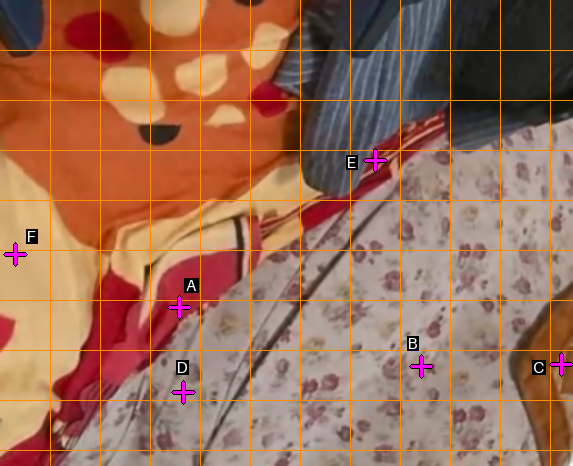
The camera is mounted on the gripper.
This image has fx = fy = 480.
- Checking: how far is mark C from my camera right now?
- About 59.9 centimeters.
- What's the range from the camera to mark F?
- About 23.2 centimeters.
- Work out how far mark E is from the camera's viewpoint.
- About 53.2 centimeters.
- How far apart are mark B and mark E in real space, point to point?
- About 27.7 centimeters.
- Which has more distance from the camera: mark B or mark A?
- Mark B.
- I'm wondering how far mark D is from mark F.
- About 31.3 centimeters.
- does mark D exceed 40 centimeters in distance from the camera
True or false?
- True.
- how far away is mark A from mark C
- About 54.6 centimeters.
